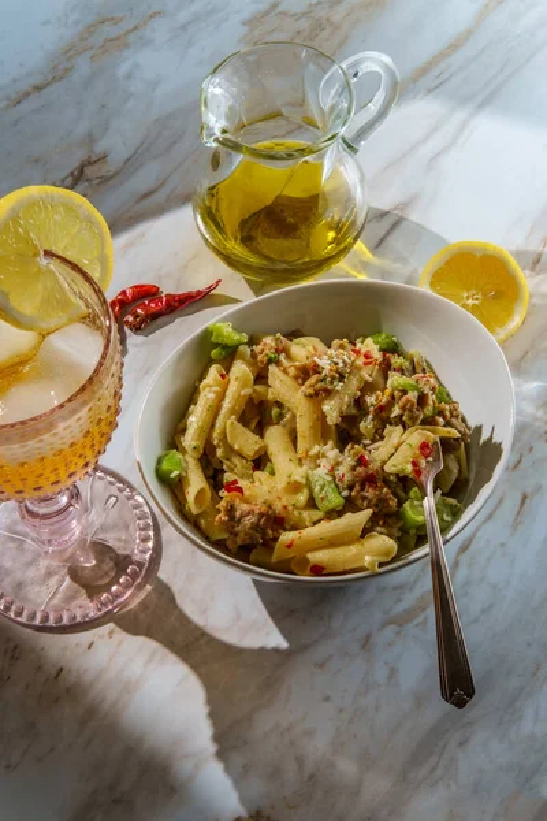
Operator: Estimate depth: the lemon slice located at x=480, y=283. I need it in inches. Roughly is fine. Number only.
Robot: 31
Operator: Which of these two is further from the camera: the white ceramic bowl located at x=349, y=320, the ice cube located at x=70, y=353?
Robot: white ceramic bowl
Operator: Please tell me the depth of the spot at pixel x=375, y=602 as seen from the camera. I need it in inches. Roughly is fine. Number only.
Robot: 28
